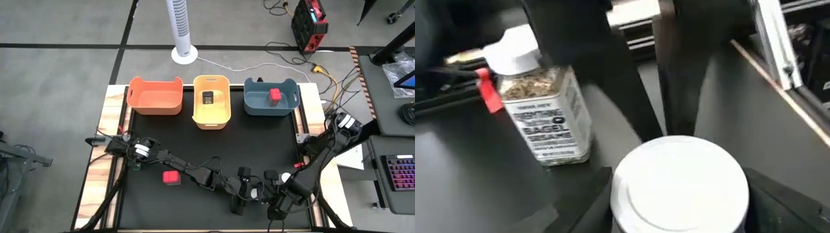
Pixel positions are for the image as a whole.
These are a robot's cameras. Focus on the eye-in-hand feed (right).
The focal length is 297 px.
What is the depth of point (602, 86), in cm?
10.2
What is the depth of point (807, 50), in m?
0.398
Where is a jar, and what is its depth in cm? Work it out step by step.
Pixel: (679, 203)
Edges: (612, 212), (746, 212)
Size in pixels = 746 − 612 = 134 px
Physical size ≈ 3.8 cm
Distance = focal length × physical size / size in pixels = 297 × 3.8 / 134 = 8.4 cm
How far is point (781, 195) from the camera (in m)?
0.081
